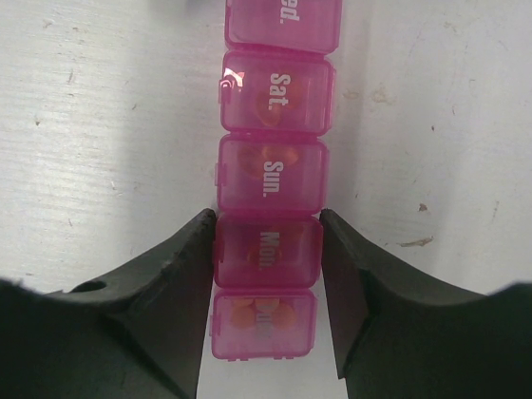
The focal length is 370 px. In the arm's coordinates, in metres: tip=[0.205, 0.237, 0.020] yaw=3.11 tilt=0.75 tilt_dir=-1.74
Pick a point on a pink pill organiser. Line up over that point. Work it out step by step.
Pink pill organiser: at (255, 323)
Where the gripper would land: (268, 217)
Offset right in the picture ≈ -0.007 m
Offset up in the picture ≈ -0.035 m
Picture right, in the arm's axes = (cos(yaw), sin(yaw)) = (cos(3.11), sin(3.11)) = (-1.000, 0.032)
Picture up, in the arm's axes = (-sin(yaw), cos(yaw)) = (-0.032, -1.000)
Move = offset right × picture right + offset up × picture up = -0.007 × (-1.000, 0.032) + (-0.035) × (-0.032, -1.000) = (0.008, 0.035) m
Goal = tip + move = (0.205, 0.237) + (0.008, 0.035) = (0.213, 0.272) m
Distance to move = √(0.008² + 0.035²) = 0.036 m
Lined up before moving (within 0.02 m)? 0.036 ≥ 0.02, so no
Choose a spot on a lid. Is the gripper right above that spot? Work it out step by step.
Lid: at (284, 2)
Where the gripper would land: (268, 217)
Offset right in the picture ≈ 0.004 m
Offset up in the picture ≈ 0.078 m
Picture right, in the arm's axes = (cos(yaw), sin(yaw)) = (cos(3.11), sin(3.11)) = (-1.000, 0.032)
Picture up, in the arm's axes = (-sin(yaw), cos(yaw)) = (-0.032, -1.000)
Move = offset right × picture right + offset up × picture up = 0.004 × (-1.000, 0.032) + 0.078 × (-0.032, -1.000) = (-0.006, -0.078) m
Goal = tip + move = (0.205, 0.237) + (-0.006, -0.078) = (0.199, 0.159) m
Distance to move = √((-0.006)² + (-0.078)²) = 0.078 m
Lined up (within 0.02 m)? 0.078 ≥ 0.02, so no
